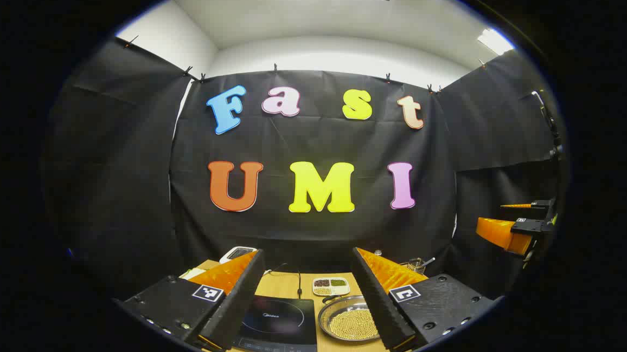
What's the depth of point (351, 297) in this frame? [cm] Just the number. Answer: 49.1
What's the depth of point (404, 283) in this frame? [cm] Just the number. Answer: 7.4
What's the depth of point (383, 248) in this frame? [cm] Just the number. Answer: 83.6
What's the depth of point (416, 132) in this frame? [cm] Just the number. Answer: 94.8
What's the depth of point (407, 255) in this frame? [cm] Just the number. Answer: 81.0
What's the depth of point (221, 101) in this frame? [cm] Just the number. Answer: 91.8
